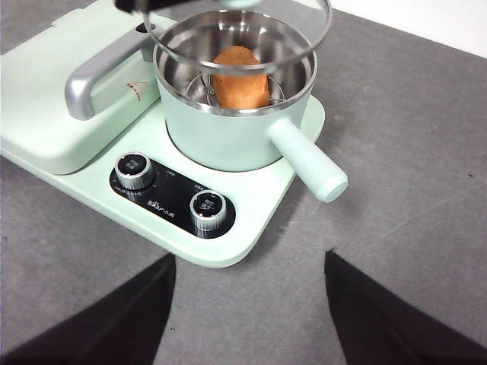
Query: If a person looks straight into the lens, is the orange-brown potato at (237,91) on their left side relative to the steamer handle at (320,174)?
A. yes
B. no
Result: B
Query: In the camera view, does sliding the orange-brown potato at (237,91) away from the steamer handle at (320,174) mean moving it left or right?
A. right
B. left
Result: B
